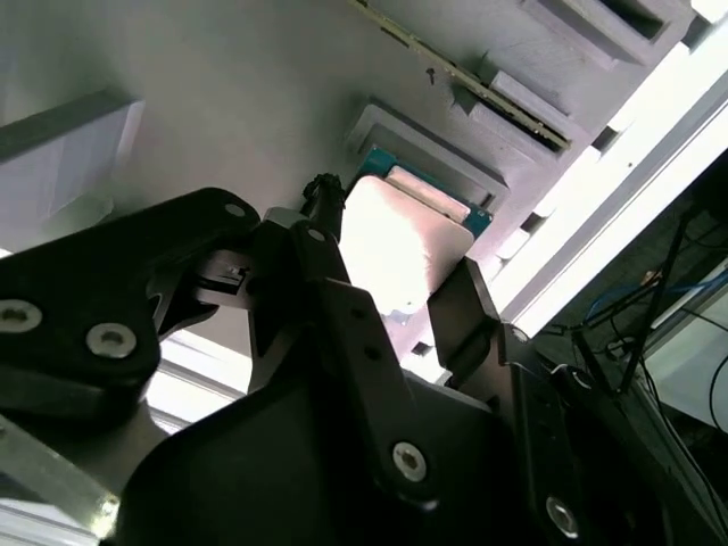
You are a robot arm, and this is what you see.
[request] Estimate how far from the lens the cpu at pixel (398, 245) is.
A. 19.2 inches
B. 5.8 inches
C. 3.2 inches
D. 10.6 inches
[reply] B. 5.8 inches
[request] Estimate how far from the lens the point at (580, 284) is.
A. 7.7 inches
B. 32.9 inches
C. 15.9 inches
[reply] A. 7.7 inches
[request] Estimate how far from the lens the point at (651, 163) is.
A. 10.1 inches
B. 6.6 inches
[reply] B. 6.6 inches
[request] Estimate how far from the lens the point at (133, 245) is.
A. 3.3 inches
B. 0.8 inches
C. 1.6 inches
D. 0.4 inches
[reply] A. 3.3 inches
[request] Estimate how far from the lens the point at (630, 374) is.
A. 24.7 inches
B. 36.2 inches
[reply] B. 36.2 inches
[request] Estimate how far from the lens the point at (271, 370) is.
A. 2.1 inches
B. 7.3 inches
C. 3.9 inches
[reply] C. 3.9 inches
